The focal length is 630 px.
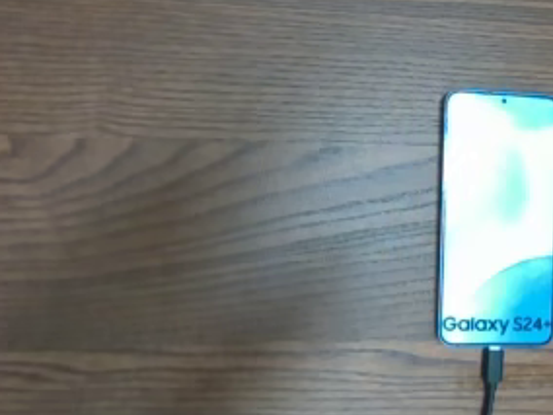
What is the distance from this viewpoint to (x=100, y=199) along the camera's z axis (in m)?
0.386

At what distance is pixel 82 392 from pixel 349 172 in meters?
0.201

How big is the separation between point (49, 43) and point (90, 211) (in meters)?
0.098

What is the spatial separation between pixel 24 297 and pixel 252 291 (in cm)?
12.7

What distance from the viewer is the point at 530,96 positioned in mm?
379

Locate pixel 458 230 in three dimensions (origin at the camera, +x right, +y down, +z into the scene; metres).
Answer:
(0.112, 0.014, 0.378)

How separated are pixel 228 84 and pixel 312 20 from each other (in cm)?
6.4

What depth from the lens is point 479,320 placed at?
375mm

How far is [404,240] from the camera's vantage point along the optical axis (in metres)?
0.385

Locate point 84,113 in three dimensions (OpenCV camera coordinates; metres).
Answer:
(-0.107, -0.053, 0.388)

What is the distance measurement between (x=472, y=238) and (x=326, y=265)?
0.300ft

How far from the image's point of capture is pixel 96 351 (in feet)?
1.256

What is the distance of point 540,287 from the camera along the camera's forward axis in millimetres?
376

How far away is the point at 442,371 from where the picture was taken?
0.382 m

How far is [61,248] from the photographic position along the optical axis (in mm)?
385

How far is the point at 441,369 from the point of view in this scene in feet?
1.254

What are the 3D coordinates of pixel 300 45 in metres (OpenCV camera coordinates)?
(0.016, -0.097, 0.390)

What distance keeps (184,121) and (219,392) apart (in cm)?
16.1
